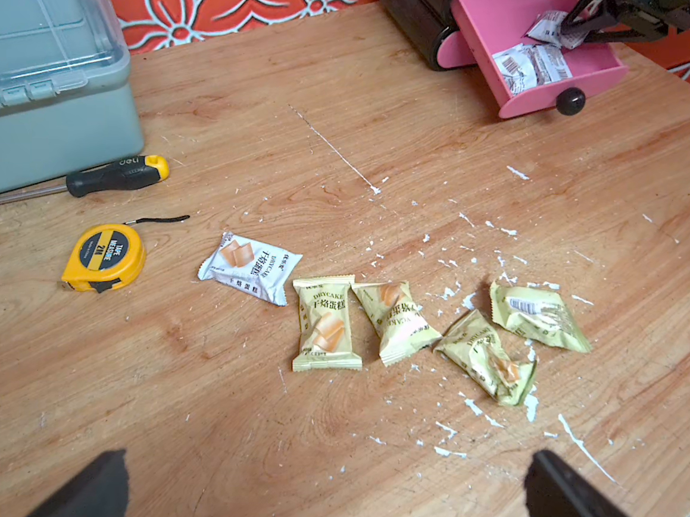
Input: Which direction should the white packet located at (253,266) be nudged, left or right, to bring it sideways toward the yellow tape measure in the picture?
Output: left
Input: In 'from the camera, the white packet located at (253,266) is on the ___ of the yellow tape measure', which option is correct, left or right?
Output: right
